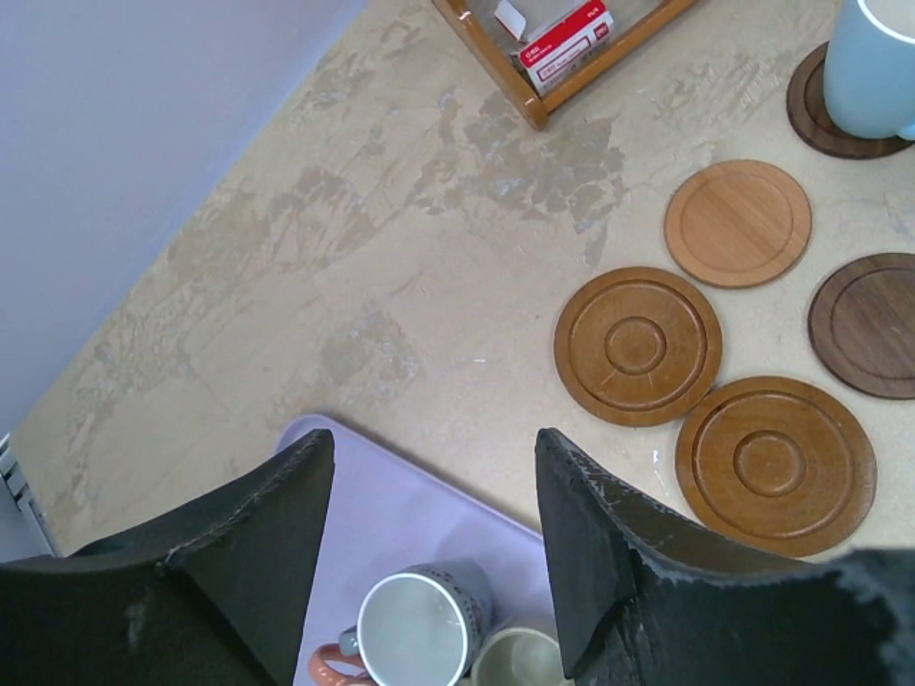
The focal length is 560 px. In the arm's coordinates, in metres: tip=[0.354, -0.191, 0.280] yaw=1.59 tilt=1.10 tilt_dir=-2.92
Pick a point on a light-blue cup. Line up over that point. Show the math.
Light-blue cup: at (868, 79)
Spot straight below the gripper: (585, 462)
Error right in the image ≈ 0.175 m
Error up in the image ≈ 0.199 m
Image right, in the arm's axes = (cos(yaw), sin(yaw)) = (cos(1.59), sin(1.59)) = (-0.019, 1.000)
Image up, in the arm's axes = (-sin(yaw), cos(yaw)) = (-1.000, -0.019)
Move = error right × image right + error up × image up = 0.175 × (-0.019, 1.000) + 0.199 × (-1.000, -0.019) = (-0.202, 0.171) m
Goal = tip + move = (0.354, -0.191) + (-0.202, 0.171) = (0.152, -0.020) m
Length of the move = √((-0.202)² + 0.171²) = 0.265 m
Lined up before moving (within 0.02 m)? 0.265 ≥ 0.02, so no
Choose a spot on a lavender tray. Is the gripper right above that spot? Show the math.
Lavender tray: at (395, 518)
Spot straight below the gripper: (585, 462)
Error right in the image ≈ -0.144 m
Error up in the image ≈ -0.039 m
Image right, in the arm's axes = (cos(yaw), sin(yaw)) = (cos(1.59), sin(1.59)) = (-0.019, 1.000)
Image up, in the arm's axes = (-sin(yaw), cos(yaw)) = (-1.000, -0.019)
Move = error right × image right + error up × image up = -0.144 × (-0.019, 1.000) + (-0.039) × (-1.000, -0.019) = (0.042, -0.143) m
Goal = tip + move = (0.354, -0.191) + (0.042, -0.143) = (0.396, -0.334) m
Length of the move = √(0.042² + (-0.143)²) = 0.149 m
Lined up (within 0.02 m)? 0.149 ≥ 0.02, so no
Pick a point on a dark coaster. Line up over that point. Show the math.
Dark coaster: at (808, 115)
Spot straight below the gripper: (585, 462)
Error right in the image ≈ 0.161 m
Error up in the image ≈ 0.224 m
Image right, in the arm's axes = (cos(yaw), sin(yaw)) = (cos(1.59), sin(1.59)) = (-0.019, 1.000)
Image up, in the arm's axes = (-sin(yaw), cos(yaw)) = (-1.000, -0.019)
Move = error right × image right + error up × image up = 0.161 × (-0.019, 1.000) + 0.224 × (-1.000, -0.019) = (-0.227, 0.157) m
Goal = tip + move = (0.354, -0.191) + (-0.227, 0.157) = (0.127, -0.034) m
Length of the move = √((-0.227)² + 0.157²) = 0.276 m
Lined up before moving (within 0.02 m)? 0.276 ≥ 0.02, so no
